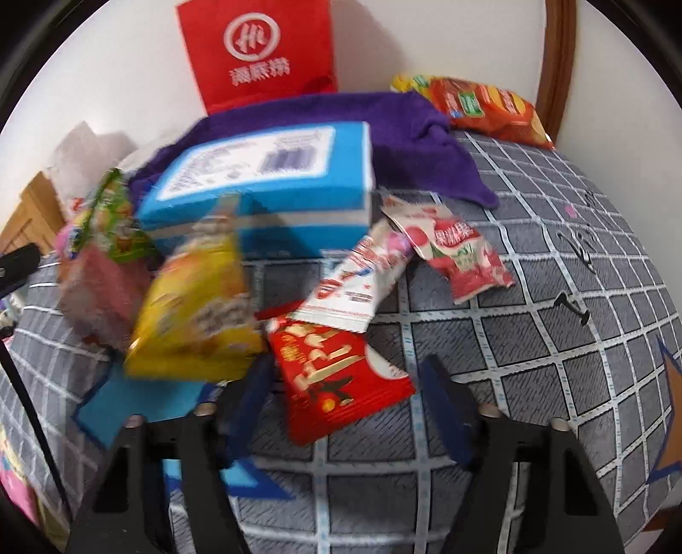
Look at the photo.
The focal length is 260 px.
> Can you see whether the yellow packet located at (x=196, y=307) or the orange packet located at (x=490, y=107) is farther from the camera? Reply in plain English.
The farther one is the orange packet.
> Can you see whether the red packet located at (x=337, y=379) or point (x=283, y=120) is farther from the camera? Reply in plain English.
The farther one is point (x=283, y=120).
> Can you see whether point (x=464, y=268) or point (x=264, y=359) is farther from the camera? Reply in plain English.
The farther one is point (x=464, y=268).
